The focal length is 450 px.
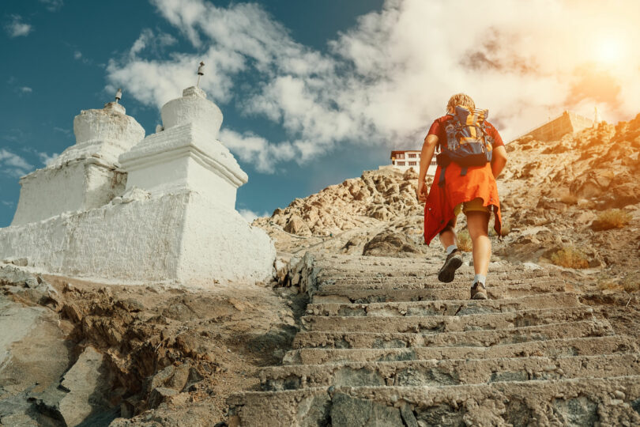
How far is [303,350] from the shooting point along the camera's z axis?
3.26 metres

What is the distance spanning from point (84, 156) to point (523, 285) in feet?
26.1

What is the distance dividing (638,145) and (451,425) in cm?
1851

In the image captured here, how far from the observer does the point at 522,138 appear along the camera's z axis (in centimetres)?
3709

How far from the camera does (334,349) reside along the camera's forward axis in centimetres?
329

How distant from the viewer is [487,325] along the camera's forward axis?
3709mm

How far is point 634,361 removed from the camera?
8.91ft

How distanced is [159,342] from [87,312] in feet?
6.09

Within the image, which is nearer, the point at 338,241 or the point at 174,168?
the point at 174,168

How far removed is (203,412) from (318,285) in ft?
9.69

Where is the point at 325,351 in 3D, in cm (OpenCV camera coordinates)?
(4, 99, 324)

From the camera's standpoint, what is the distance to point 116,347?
4.95 metres

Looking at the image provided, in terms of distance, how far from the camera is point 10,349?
5273 millimetres

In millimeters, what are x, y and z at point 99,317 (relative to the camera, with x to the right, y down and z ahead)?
(-2643, 1244, 5406)

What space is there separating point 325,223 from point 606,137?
51.8 feet

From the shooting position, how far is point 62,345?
17.8ft

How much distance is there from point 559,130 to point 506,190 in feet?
53.3

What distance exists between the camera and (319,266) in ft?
22.3

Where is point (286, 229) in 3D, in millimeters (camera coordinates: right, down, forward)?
(-1809, 872, 24328)

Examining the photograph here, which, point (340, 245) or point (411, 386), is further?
point (340, 245)

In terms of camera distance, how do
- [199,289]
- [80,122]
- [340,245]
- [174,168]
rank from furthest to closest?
[340,245] → [80,122] → [174,168] → [199,289]

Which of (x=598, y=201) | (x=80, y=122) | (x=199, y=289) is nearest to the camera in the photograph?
(x=199, y=289)

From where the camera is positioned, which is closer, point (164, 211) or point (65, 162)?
point (164, 211)
